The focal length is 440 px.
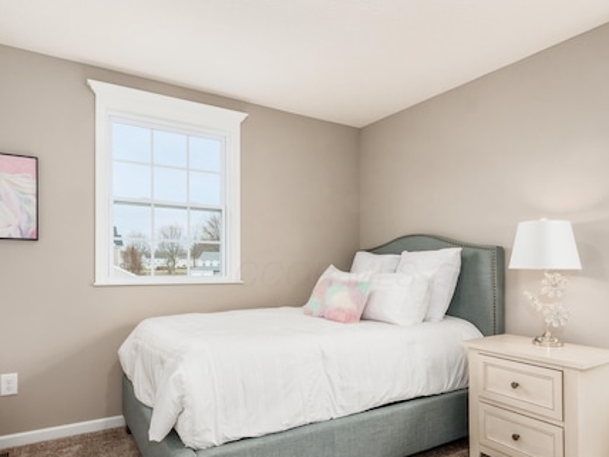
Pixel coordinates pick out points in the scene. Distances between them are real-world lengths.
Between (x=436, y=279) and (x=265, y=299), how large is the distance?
1465 mm

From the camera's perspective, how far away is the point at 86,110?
3.10 meters

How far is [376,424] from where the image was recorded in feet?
6.99

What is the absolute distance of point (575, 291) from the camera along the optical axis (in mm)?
2409

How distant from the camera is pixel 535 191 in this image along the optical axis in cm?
269

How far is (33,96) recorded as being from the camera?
2944 millimetres

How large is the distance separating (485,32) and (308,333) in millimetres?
1972

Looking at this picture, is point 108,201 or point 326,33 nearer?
point 326,33

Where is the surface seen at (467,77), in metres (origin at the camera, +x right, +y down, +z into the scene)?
(1.16, -1.05, 3.16)

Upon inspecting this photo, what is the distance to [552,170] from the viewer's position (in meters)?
2.60

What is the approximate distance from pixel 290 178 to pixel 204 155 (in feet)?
2.48

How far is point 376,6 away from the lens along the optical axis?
2362mm

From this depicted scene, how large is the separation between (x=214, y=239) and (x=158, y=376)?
1.68 metres

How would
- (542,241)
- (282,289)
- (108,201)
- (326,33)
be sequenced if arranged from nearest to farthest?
1. (542,241)
2. (326,33)
3. (108,201)
4. (282,289)

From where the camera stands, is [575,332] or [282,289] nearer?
[575,332]

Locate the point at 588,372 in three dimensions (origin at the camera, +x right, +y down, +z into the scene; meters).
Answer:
(1.28, 0.65, 1.85)

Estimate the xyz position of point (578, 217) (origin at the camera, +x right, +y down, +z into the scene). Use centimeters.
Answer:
(156, -6, 244)

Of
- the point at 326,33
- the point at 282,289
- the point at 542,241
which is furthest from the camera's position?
the point at 282,289

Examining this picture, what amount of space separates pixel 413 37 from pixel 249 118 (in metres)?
1.53

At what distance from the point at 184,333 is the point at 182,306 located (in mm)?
1115

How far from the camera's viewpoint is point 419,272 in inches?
115

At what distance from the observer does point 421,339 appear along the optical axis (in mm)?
2447

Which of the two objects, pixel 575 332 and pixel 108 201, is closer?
pixel 575 332
